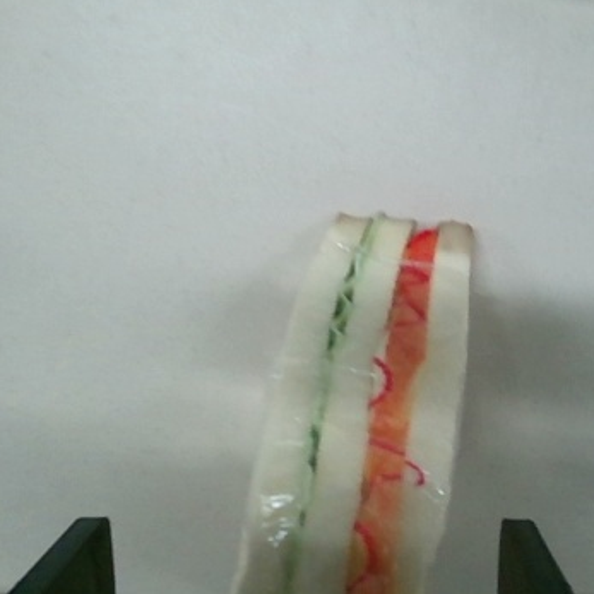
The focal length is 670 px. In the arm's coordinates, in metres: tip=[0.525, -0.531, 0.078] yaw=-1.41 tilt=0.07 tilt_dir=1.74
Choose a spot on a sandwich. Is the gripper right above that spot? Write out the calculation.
Sandwich: at (353, 488)
Where the gripper would land: (311, 529)
Offset right in the image ≈ 0.011 m
Offset up in the image ≈ 0.010 m
Image right, in the arm's axes = (cos(yaw), sin(yaw)) = (cos(-1.41), sin(-1.41)) = (0.160, -0.987)
Image up, in the arm's axes = (-sin(yaw), cos(yaw)) = (0.987, 0.160)
Move = offset right × image right + offset up × image up = 0.011 × (0.160, -0.987) + 0.010 × (0.987, 0.160) = (0.012, -0.009) m
Target = tip + move = (0.525, -0.531) + (0.012, -0.009) = (0.537, -0.540) m
Distance to move = √(0.012² + (-0.009)²) = 0.015 m
Lined up (within 0.02 m)? 0.015 < 0.02, so yes
